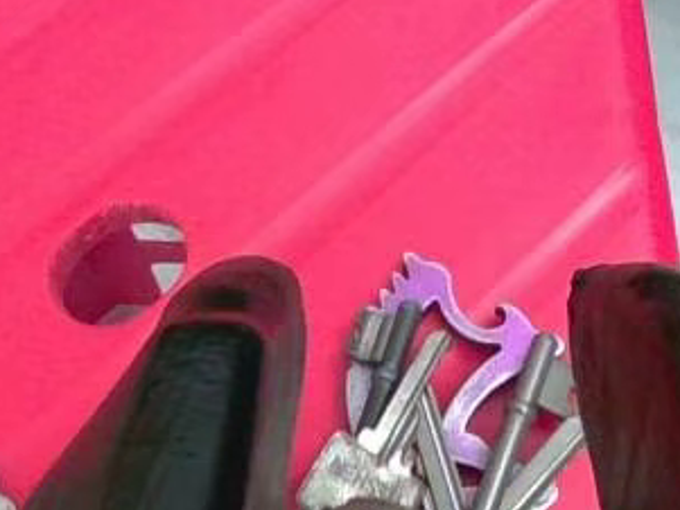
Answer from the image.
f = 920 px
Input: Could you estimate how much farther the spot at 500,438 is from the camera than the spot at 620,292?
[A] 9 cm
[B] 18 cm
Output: [A] 9 cm
